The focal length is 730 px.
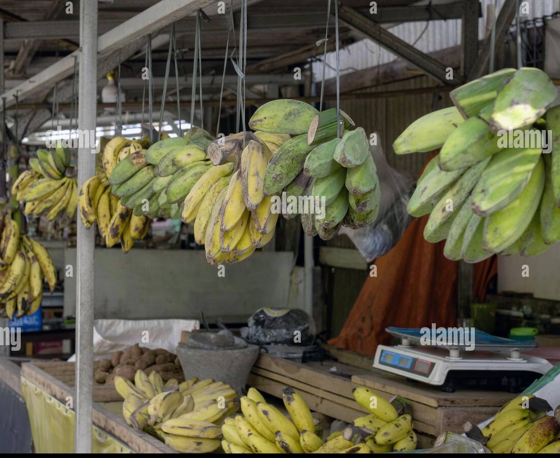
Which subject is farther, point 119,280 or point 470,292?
point 119,280

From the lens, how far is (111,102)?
5828 mm

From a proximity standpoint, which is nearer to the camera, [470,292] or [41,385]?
[41,385]

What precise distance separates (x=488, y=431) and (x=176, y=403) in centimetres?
124

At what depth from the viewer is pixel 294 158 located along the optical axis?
1.57 meters

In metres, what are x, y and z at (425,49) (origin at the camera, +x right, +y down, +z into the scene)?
(1.28, -1.57, 6.35)

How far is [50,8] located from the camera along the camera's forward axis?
15.3ft

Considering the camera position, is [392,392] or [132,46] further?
[132,46]

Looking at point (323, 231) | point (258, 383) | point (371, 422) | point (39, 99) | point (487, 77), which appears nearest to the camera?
point (487, 77)

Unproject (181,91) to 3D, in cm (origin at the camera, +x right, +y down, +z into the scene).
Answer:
(-99, -138, 735)

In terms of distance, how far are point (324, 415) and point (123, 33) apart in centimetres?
174

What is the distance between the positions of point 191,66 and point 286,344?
11.5 feet

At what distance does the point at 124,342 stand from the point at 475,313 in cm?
260

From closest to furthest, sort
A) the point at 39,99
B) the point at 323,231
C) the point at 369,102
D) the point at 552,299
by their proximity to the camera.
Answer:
the point at 323,231, the point at 552,299, the point at 39,99, the point at 369,102

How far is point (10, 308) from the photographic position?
393cm

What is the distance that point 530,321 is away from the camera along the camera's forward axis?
4.90 meters

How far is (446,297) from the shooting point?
5.30m

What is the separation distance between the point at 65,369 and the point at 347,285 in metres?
4.11

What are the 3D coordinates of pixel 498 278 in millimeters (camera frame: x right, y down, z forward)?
(1672, 379, 5534)

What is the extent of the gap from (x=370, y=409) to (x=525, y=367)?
607 mm

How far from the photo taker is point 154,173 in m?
2.39

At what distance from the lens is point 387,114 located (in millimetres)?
6892

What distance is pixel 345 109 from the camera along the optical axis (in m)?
7.70
